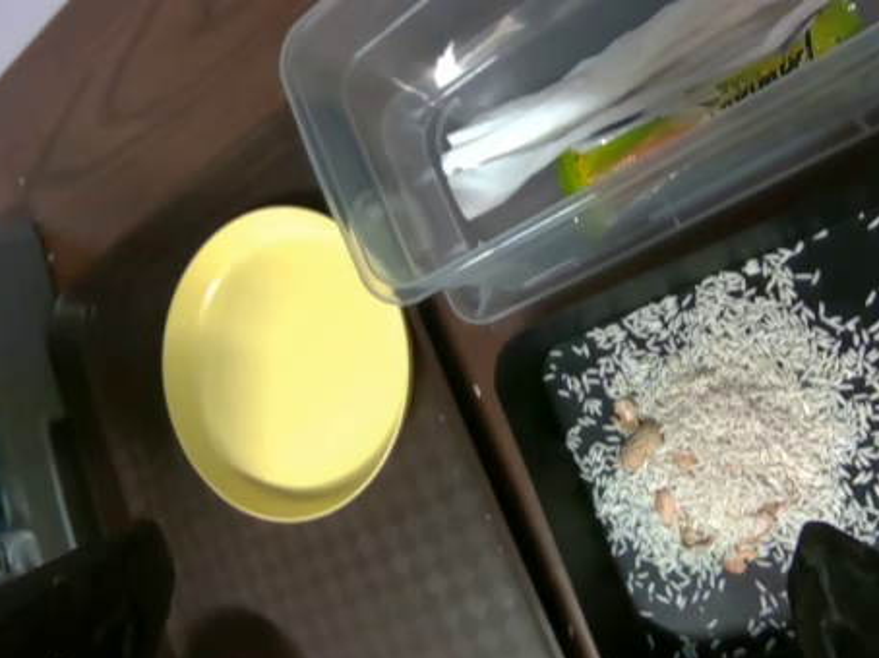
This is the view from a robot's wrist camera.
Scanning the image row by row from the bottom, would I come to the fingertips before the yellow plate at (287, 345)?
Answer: yes
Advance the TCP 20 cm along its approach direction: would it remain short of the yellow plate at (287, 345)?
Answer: yes
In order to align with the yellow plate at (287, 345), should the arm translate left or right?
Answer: left
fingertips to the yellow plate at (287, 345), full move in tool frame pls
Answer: 11.6 cm left, 8.9 cm down, 27.9 cm forward
